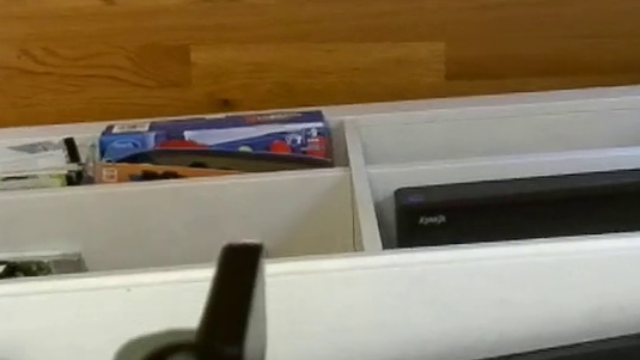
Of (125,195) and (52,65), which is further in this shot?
(52,65)

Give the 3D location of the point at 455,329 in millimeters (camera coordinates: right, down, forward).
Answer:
(103, 114, 666)

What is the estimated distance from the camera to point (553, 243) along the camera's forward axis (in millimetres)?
652

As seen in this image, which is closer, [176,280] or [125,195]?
[176,280]

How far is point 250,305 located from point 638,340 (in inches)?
22.44

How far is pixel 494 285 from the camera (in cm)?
65.3

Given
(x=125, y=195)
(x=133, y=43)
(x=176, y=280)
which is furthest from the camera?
(x=133, y=43)

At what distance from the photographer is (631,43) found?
48.38 inches

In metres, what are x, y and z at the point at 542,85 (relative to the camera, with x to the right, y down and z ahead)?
(0.319, -0.136, 1.251)

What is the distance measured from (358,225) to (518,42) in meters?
0.490

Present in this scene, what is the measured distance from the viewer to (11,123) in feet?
4.147

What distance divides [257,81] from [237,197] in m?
0.339

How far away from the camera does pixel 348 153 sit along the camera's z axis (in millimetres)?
980

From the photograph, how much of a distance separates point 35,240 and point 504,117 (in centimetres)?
56.4

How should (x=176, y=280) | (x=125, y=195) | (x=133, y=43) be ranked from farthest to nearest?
1. (x=133, y=43)
2. (x=125, y=195)
3. (x=176, y=280)

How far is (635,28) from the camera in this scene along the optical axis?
122.1cm

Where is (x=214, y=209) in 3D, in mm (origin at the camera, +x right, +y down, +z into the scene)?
(-114, 32, 953)

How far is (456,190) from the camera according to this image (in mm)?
920

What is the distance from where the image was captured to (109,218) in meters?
0.953

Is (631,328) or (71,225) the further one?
(71,225)

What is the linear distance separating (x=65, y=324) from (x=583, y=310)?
38.8cm

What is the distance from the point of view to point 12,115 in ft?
4.131

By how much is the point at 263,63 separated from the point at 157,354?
114.1 centimetres
